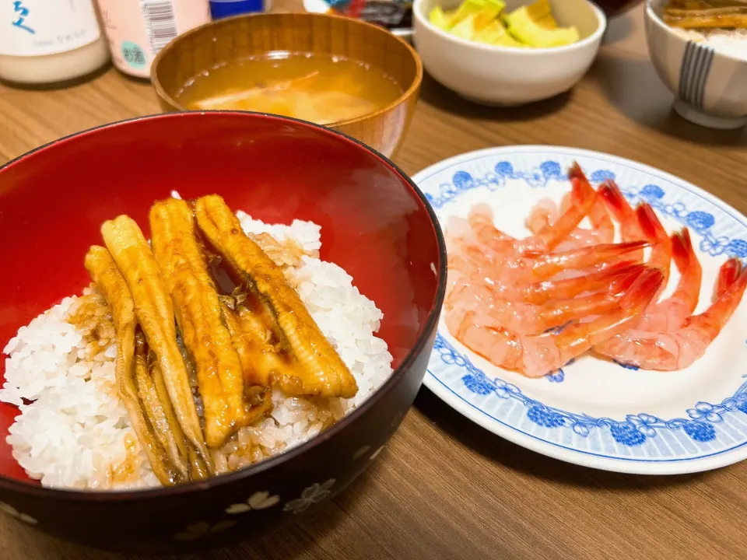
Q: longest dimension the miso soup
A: 0.103 meters
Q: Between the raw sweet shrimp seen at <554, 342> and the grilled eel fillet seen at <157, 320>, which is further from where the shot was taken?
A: the raw sweet shrimp
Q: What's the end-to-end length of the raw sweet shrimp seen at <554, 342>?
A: 0.075 meters
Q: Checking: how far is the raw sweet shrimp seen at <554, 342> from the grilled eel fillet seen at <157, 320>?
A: 0.150 meters
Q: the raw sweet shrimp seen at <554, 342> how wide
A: 0.013 meters
